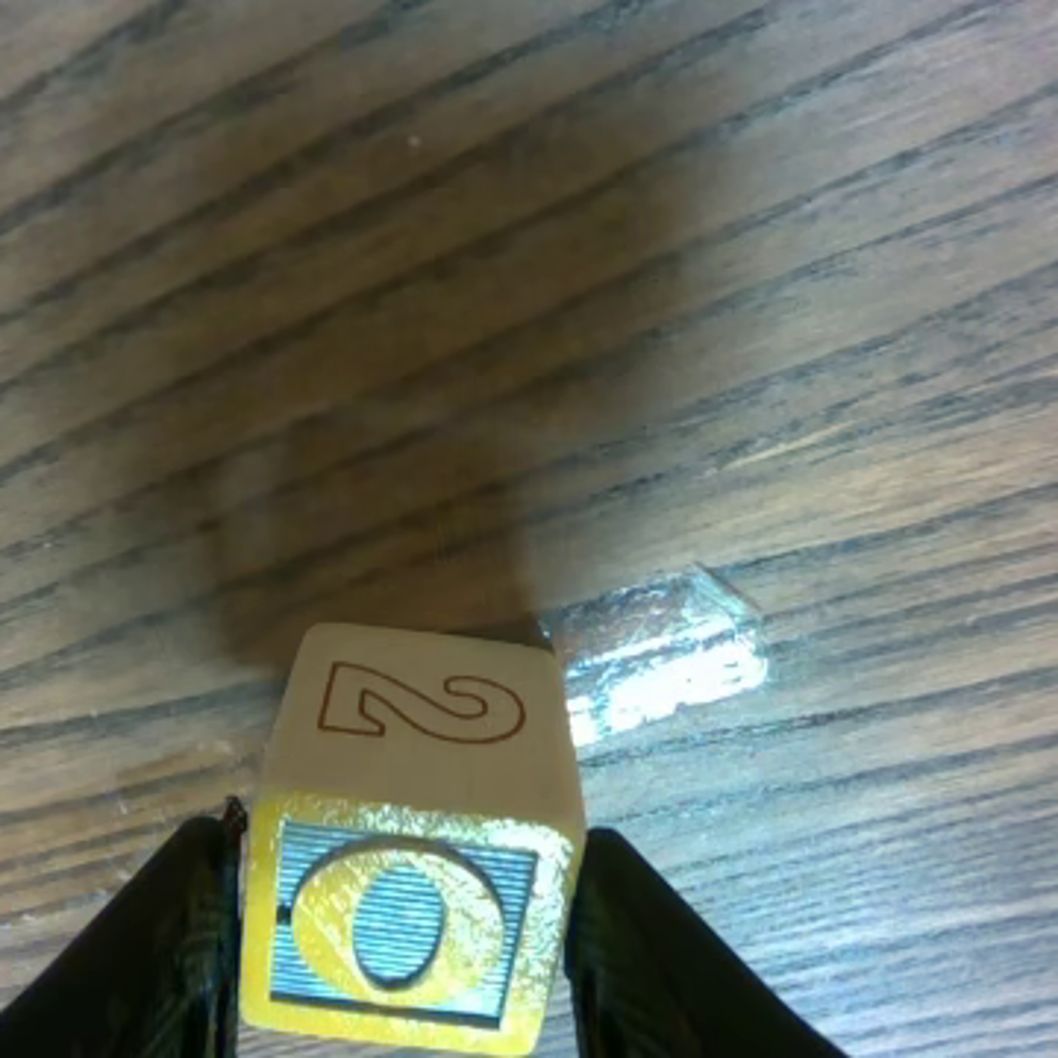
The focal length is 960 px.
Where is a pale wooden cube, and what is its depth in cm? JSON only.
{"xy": [418, 812], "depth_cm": 8.5}
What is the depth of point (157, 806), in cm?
12.3
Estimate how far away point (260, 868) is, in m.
0.088
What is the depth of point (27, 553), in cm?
10.9
